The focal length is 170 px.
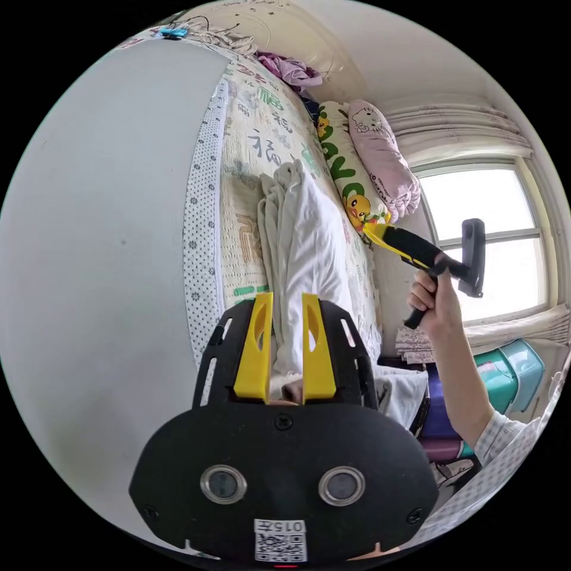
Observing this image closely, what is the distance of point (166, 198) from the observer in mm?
138

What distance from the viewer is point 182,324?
0.140 m

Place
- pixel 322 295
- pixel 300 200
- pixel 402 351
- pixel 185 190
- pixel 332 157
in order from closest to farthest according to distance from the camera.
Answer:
pixel 185 190 → pixel 300 200 → pixel 322 295 → pixel 332 157 → pixel 402 351

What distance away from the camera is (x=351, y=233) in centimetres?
75.4

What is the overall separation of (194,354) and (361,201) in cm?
82.3

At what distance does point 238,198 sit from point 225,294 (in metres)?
0.149

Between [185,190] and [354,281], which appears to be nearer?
[185,190]

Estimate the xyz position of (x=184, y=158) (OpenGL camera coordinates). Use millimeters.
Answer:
(-135, 173, -151)

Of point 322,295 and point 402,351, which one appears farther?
point 402,351

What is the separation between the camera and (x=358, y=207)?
2.238ft

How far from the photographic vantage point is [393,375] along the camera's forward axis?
0.242 m

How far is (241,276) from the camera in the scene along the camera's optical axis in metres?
0.221

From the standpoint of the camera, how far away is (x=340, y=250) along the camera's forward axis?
14.49 inches

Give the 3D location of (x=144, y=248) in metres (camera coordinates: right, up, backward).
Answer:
(-0.132, 0.039, -0.118)

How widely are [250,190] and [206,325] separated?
0.733 feet

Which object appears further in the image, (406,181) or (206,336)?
(406,181)

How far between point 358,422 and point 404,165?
0.950 metres

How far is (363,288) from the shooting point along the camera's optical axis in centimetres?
77.8

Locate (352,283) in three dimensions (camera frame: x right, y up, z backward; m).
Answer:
(0.253, 0.029, -0.617)

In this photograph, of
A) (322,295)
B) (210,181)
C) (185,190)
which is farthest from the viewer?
(322,295)

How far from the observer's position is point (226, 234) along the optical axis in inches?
8.13

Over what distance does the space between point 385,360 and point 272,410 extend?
4.486 feet

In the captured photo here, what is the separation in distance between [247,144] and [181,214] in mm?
231
